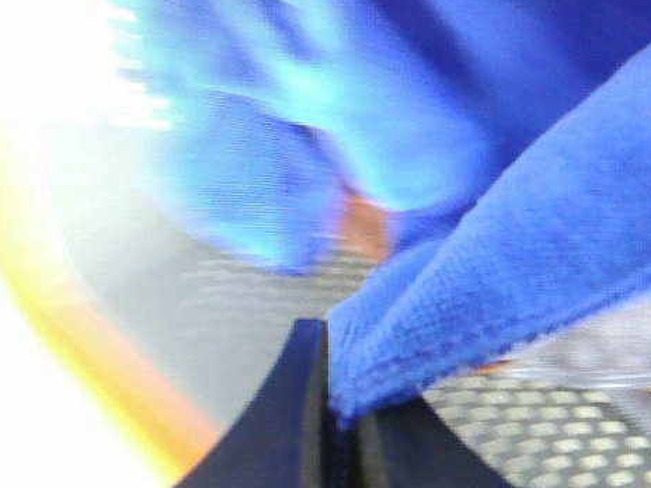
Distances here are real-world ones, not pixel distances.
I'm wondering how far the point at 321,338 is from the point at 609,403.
approx. 23.2 cm

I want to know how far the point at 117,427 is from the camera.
approx. 29.4 cm

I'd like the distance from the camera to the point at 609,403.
approx. 30.0 cm

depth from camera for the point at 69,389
approx. 30.3 cm

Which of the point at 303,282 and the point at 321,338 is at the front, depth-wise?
the point at 321,338

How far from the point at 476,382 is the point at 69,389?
approx. 17.4 cm

